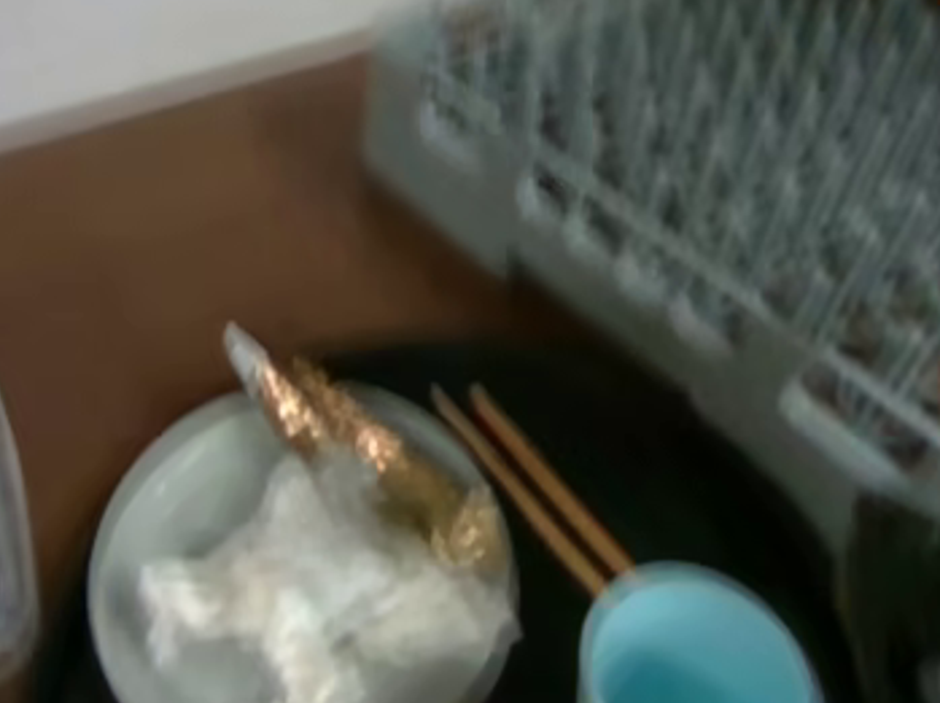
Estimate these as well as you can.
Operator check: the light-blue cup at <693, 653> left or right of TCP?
Right
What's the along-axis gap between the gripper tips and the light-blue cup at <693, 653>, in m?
0.158 metres
